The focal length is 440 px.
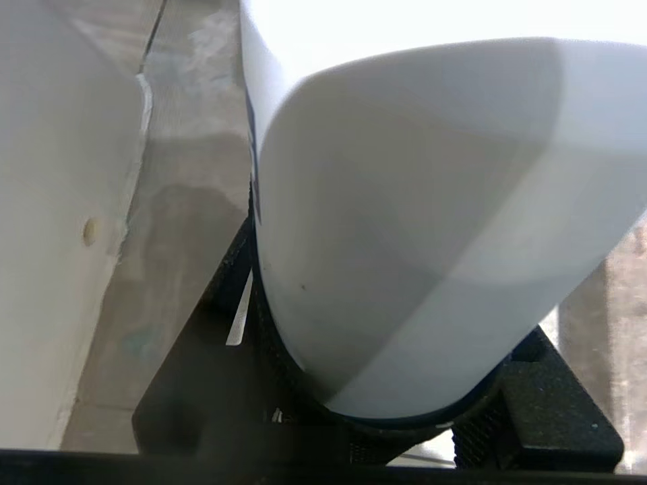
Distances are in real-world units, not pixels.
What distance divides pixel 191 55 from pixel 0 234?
203 mm

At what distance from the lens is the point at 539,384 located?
81mm

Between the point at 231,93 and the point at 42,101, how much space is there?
147mm

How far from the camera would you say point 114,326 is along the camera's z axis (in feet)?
0.873

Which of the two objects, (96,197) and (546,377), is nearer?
(546,377)

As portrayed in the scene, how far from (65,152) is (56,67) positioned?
0.041 m

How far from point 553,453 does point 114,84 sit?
0.924ft

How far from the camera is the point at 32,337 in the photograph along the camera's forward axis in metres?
0.210

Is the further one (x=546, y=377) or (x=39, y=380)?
(x=39, y=380)

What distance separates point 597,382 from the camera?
0.257 metres

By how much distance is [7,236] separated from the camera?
18.6 cm

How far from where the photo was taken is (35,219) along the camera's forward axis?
0.202 m

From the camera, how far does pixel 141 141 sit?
0.299 metres

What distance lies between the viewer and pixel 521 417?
0.074m

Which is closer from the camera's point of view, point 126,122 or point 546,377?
point 546,377

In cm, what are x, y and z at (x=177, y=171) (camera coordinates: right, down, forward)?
(-10.1, -4.9, 30.0)

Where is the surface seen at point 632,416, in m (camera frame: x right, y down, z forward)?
(0.168, 0.095, 0.238)
